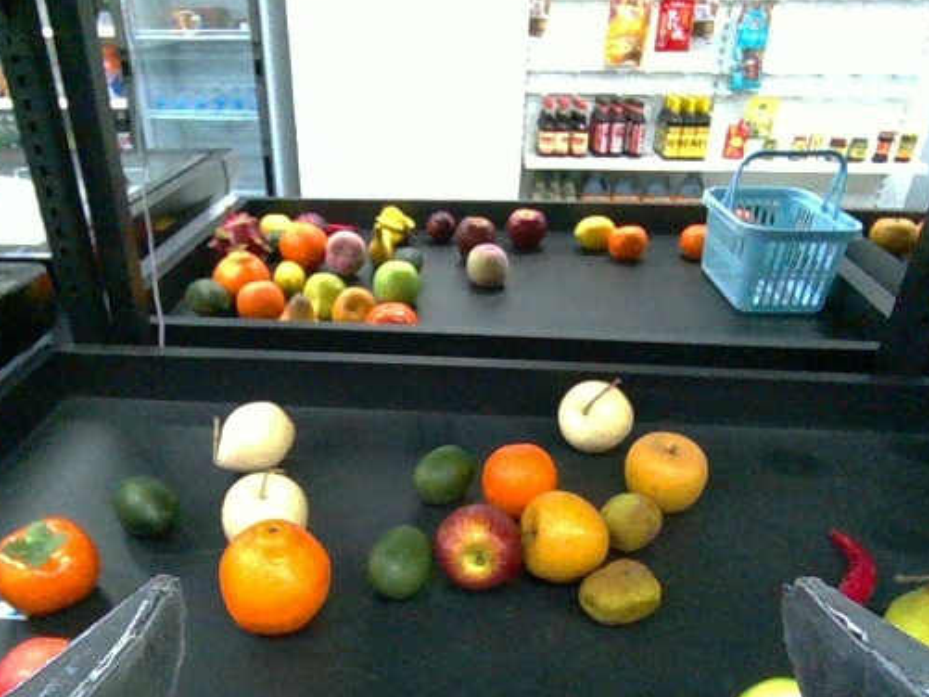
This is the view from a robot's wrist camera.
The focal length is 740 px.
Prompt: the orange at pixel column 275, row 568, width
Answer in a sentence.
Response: In reality, the orange at pixel column 275, row 568 is 3.7 inches wide.

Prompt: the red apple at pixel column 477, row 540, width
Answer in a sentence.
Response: In reality, the red apple at pixel column 477, row 540 is 3.2 inches wide.

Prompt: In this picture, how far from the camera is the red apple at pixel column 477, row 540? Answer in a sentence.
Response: From where the picture was taken, the red apple at pixel column 477, row 540 is about 27.1 inches away.

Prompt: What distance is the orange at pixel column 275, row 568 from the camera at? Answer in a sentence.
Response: In this image, the depth of the orange at pixel column 275, row 568 is roughly 24.6 inches.

